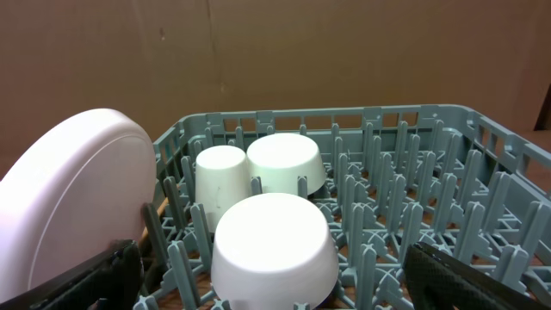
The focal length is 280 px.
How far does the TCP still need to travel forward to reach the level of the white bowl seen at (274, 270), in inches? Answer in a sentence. The along-axis distance from the fingertips to the white bowl seen at (274, 270) works out to 3.0 inches.
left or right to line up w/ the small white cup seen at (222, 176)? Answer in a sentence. In this image, the small white cup seen at (222, 176) sits on the gripper's left.
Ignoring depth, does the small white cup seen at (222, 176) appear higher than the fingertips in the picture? Yep.
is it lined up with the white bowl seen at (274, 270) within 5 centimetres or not nope
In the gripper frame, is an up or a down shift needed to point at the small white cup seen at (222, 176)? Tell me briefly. Go down.
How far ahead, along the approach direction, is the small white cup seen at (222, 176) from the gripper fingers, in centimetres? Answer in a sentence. The approach depth from the fingertips to the small white cup seen at (222, 176) is about 19.0 centimetres.
